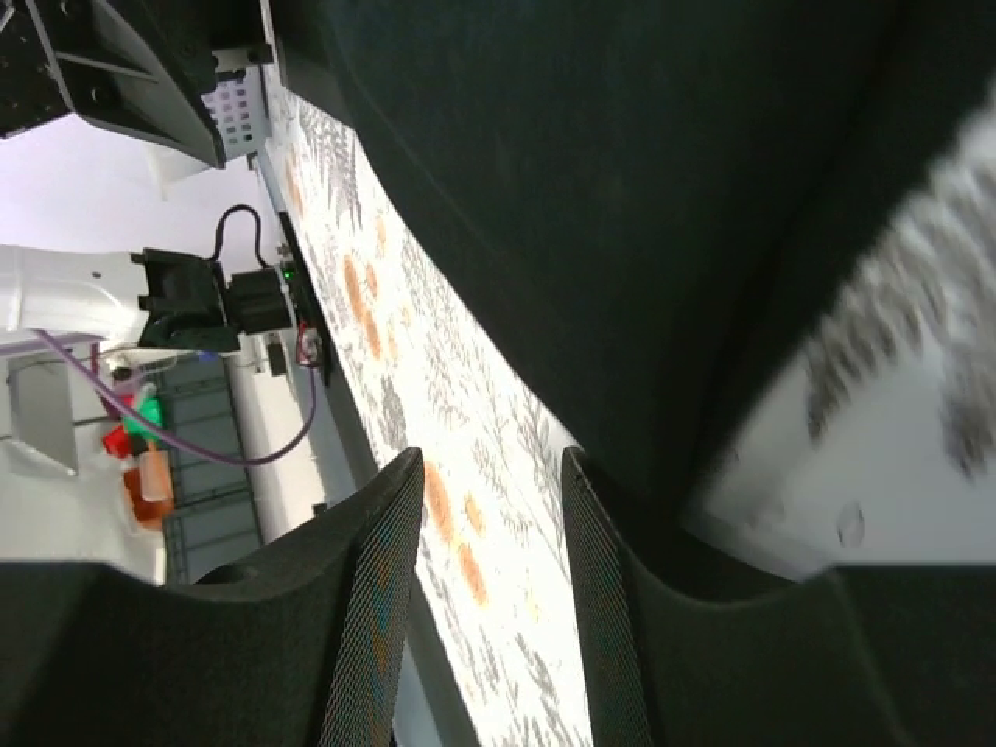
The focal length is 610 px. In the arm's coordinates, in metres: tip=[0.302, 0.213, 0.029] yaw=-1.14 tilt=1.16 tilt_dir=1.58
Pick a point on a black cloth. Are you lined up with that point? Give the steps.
Black cloth: pixel (665, 299)
Spot straight below the gripper: (559, 440)
Error right in the image ≈ 0.046 m
Error up in the image ≈ 0.055 m
Image right, in the arm's axes = (cos(yaw), sin(yaw)) = (cos(-1.14), sin(-1.14)) = (0.418, -0.909)
Image up, in the arm's axes = (-sin(yaw), cos(yaw)) = (0.909, 0.418)
Move = error right × image right + error up × image up = 0.046 × (0.418, -0.909) + 0.055 × (0.909, 0.418) = (0.069, -0.019) m
New position = tip + move = (0.302, 0.213) + (0.069, -0.019) = (0.371, 0.194) m
Distance to move = √(0.069² + (-0.019)²) = 0.072 m
Lined up (within 0.02 m)? 0.072 ≥ 0.02, so no
